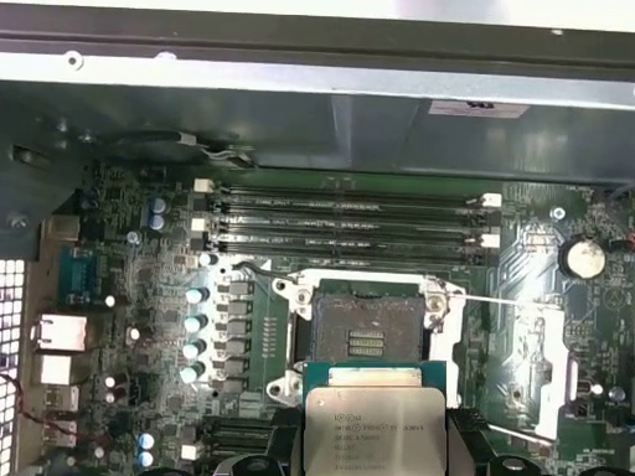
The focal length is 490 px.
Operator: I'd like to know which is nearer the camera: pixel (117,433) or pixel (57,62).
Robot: Should be pixel (57,62).
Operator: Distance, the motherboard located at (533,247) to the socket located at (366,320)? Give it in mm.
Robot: About 99 mm.
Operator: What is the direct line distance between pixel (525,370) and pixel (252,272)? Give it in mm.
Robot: They're about 156 mm apart.
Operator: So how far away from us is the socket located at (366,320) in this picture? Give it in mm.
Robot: That's 260 mm.
